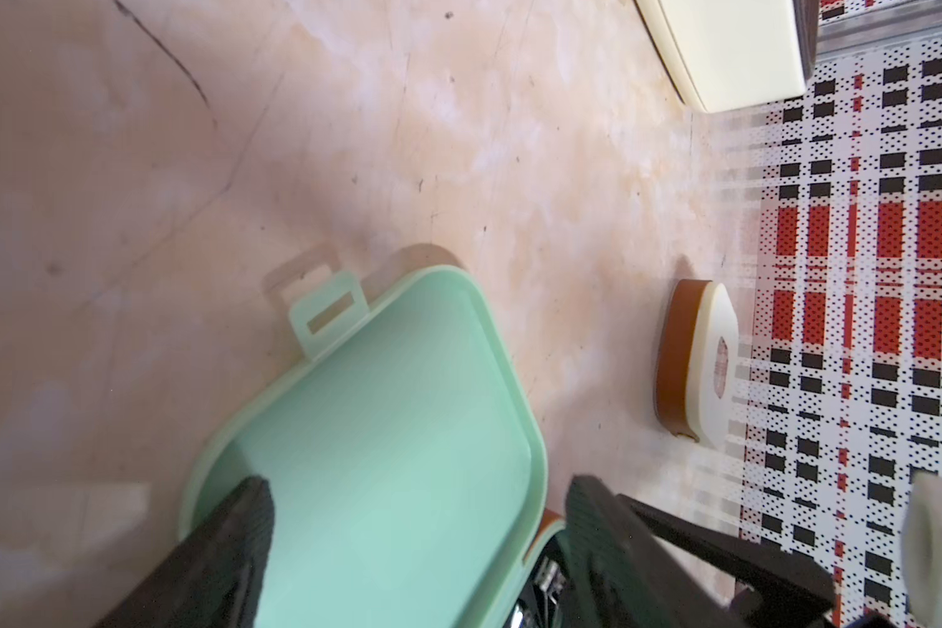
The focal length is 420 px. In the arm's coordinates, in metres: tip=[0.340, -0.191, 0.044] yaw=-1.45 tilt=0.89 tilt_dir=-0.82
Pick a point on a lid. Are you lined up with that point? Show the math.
Lid: pixel (392, 441)
Spot straight below the gripper: (345, 460)
Gap right in the image ≈ 0.017 m
Gap up in the image ≈ 0.000 m
Image right, in the arm's axes = (cos(yaw), sin(yaw)) = (cos(-1.45), sin(-1.45)) = (0.121, -0.993)
Image up, in the arm's axes = (-sin(yaw), cos(yaw)) = (0.993, 0.121)
Move = gap right * image right + gap up * image up = 0.017 * (0.121, -0.993) + 0.000 * (0.993, 0.121) = (0.002, -0.017) m
Goal = tip + move = (0.340, -0.191) + (0.002, -0.017) = (0.342, -0.208) m
Length of the move = sqrt(0.002^2 + (-0.017)^2) = 0.017 m
Lined up (within 0.02 m)? 0.017 < 0.02, so yes
